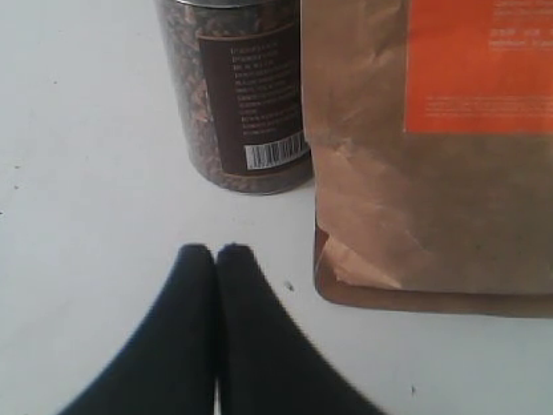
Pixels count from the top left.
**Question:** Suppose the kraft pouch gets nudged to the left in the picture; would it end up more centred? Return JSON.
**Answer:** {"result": "yes"}

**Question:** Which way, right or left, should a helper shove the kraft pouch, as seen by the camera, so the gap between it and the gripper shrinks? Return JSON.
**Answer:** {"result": "left"}

